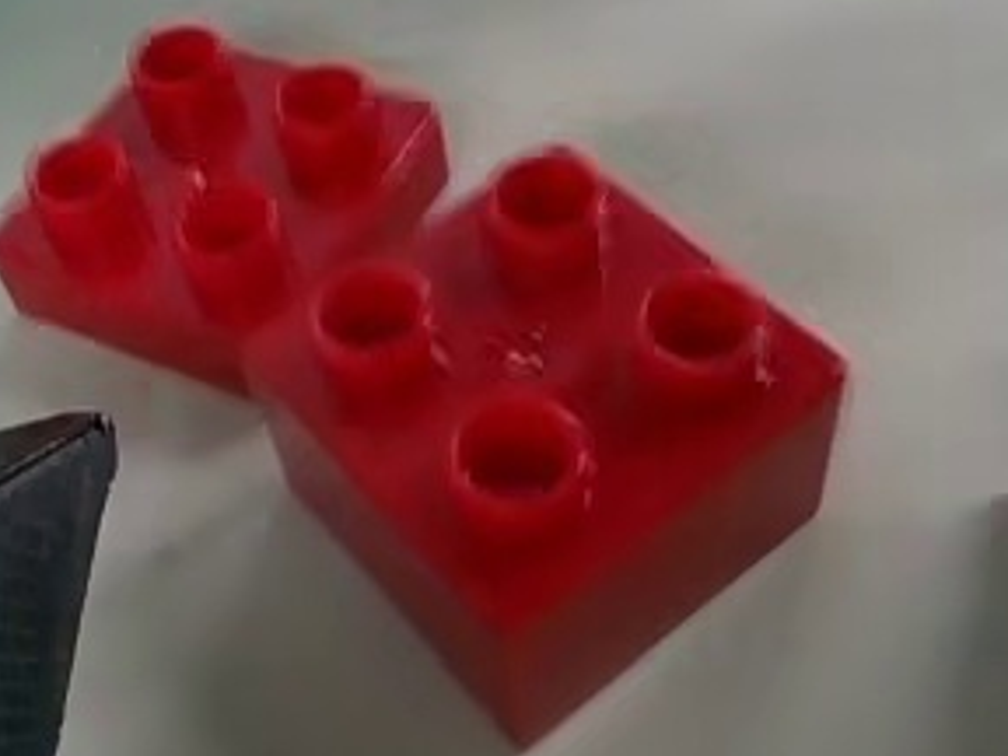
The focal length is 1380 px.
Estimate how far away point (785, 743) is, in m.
0.104
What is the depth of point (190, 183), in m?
0.134
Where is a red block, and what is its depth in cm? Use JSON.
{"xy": [551, 425], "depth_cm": 9.5}
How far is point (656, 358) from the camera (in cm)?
9.6
